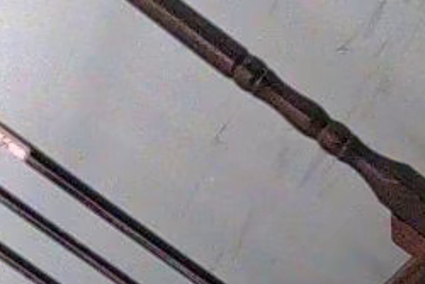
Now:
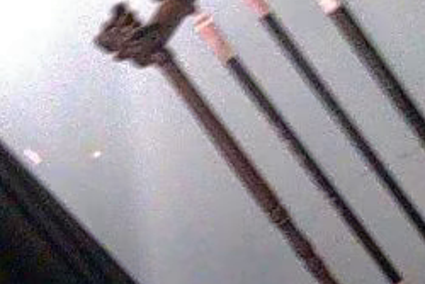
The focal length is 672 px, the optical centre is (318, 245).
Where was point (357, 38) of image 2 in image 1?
[52, 172]
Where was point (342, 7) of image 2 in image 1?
[33, 151]
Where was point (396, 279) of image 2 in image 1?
out of view
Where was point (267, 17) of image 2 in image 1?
out of view
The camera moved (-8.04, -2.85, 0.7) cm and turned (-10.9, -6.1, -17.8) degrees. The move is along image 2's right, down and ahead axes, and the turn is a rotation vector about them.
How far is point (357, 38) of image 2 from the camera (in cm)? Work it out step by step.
Match in image 1: (52, 172)
Lens distortion: small
Without the rotation = (52, 172) rotated by (10.9, 6.1, 17.8) degrees = (175, -25)
Disparity in x = 175 - 357 = -182 px
Pixels from centre = 175 - 318 = -143 px
Depth = (focal length × move right - pixels from centre × move ahead) / disparity = (672 × (-8.04) - (-143) × 0.7) / (-182) = (-5402.88 - (-100.1)) / (-182) = -5302.78 / (-182) = 29.1 cm
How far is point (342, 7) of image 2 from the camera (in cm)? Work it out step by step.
Match in image 1: (33, 151)
Lens distortion: small
Without the rotation = (33, 151) rotated by (10.9, 6.1, 17.8) degrees = (162, -52)
Disparity in x = 162 - 342 = -180 px
Pixels from centre = 162 - 318 = -156 px
Depth = (focal length × move right - pixels from centre × move ahead) / disparity = (672 × (-8.04) - (-156) × 0.7) / (-180) = (-5402.88 - (-109.2)) / (-180) = -5293.68 / (-180) = 29.4 cm
